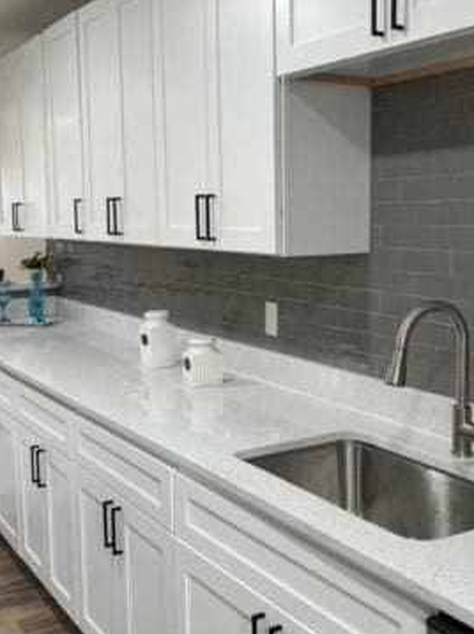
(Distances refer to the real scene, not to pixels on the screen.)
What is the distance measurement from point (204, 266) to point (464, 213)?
4.58 ft

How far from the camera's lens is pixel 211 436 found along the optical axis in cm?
218

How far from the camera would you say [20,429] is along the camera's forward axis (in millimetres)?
3322

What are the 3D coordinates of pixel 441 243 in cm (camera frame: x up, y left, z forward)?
(19, -53, 209)

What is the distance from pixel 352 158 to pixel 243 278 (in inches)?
31.9

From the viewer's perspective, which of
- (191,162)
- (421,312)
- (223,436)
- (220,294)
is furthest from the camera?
(220,294)

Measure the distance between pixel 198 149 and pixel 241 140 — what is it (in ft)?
0.86

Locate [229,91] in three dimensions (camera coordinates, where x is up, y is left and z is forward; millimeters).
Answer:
(648, 22, 2332)

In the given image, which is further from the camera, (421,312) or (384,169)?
(384,169)

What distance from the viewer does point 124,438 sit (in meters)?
2.36

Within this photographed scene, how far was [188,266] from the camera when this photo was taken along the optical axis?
335cm

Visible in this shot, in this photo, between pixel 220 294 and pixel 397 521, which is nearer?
pixel 397 521

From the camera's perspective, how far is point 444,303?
1.86 metres

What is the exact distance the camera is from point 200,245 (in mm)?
2555

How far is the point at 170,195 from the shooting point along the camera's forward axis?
272 centimetres

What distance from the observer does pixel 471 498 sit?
1827 millimetres

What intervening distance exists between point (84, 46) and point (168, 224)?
0.99m

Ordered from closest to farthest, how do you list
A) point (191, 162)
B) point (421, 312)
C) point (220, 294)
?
point (421, 312) < point (191, 162) < point (220, 294)

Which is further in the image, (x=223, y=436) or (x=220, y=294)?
(x=220, y=294)

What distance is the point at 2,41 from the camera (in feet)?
15.4

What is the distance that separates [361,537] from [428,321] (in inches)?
32.2

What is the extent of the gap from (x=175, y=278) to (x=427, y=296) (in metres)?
1.52

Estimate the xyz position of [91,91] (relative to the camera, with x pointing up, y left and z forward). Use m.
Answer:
(0.89, 0.57, 3.23)
